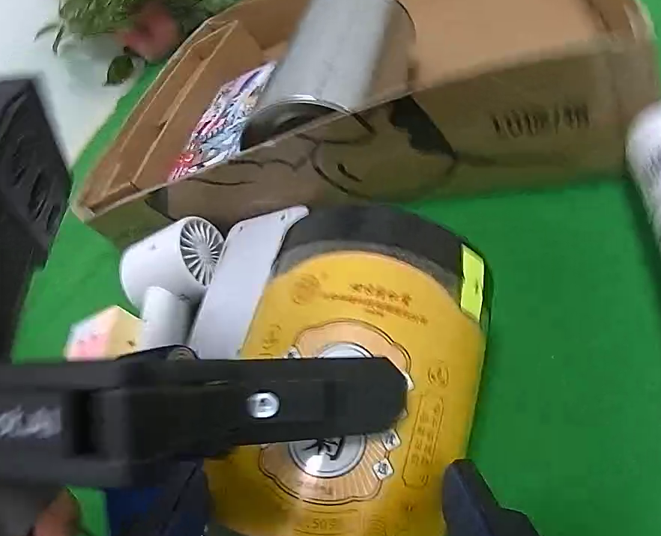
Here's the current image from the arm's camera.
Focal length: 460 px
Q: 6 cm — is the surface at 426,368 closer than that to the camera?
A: No.
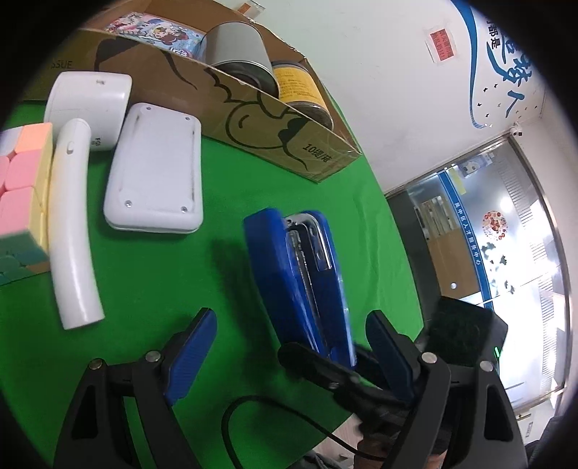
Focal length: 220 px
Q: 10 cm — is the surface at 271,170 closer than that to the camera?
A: No.
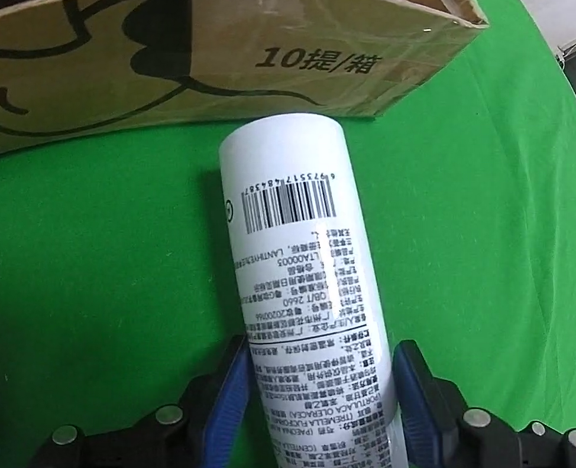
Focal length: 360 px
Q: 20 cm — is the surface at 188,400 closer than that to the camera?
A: Yes.
